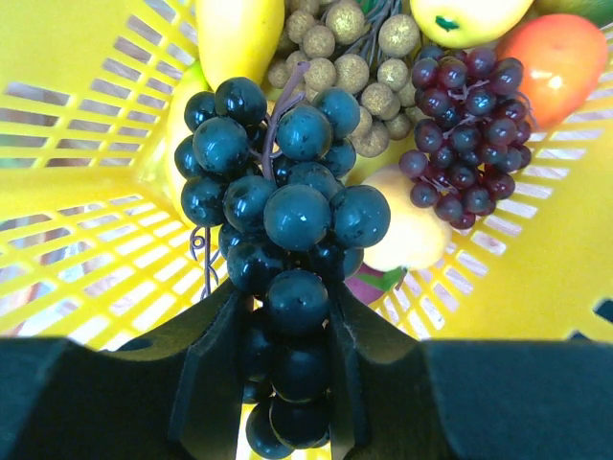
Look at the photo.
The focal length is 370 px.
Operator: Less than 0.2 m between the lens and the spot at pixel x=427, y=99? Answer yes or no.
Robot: no
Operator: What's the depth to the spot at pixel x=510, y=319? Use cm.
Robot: roughly 20.1 cm
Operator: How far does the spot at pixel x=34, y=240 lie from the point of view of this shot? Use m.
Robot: roughly 0.208 m
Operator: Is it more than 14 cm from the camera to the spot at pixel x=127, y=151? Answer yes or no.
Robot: yes
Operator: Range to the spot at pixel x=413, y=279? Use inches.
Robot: roughly 12.1 in
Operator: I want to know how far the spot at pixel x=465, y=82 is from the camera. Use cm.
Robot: roughly 23.0 cm
